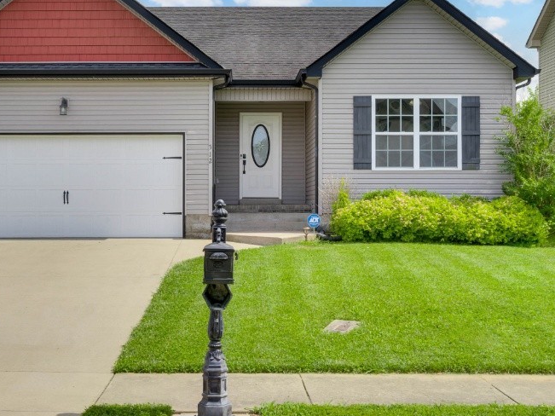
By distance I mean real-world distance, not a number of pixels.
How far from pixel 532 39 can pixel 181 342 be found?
21.7 meters

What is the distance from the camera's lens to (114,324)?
851cm

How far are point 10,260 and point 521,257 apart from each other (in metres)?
8.28

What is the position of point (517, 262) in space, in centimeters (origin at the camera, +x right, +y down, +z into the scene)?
(358, 82, 1143)

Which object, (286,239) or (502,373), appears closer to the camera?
(502,373)

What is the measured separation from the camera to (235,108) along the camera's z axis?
18.1 metres

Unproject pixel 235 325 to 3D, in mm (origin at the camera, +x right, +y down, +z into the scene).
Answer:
(-455, 1269, 8110)

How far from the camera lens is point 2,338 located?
7860 mm

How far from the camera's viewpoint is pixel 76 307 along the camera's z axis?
9.23m

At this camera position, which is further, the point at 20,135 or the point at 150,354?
the point at 20,135

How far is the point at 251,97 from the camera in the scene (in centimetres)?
1686

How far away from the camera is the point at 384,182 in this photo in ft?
52.2

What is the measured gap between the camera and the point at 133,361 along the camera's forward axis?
698 centimetres

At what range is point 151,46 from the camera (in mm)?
15681

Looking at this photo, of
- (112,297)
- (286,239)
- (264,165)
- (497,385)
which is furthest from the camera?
(264,165)

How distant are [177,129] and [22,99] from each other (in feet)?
10.8

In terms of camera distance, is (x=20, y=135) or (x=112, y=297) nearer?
(x=112, y=297)

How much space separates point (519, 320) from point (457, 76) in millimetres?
8622

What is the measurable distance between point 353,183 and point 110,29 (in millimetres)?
6084

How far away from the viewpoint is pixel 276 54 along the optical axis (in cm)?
1820

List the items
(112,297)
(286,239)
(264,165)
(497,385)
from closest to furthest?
(497,385)
(112,297)
(286,239)
(264,165)

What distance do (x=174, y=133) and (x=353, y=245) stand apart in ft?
15.7

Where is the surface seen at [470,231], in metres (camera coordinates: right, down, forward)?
(3.44, 0.42, 13.66)
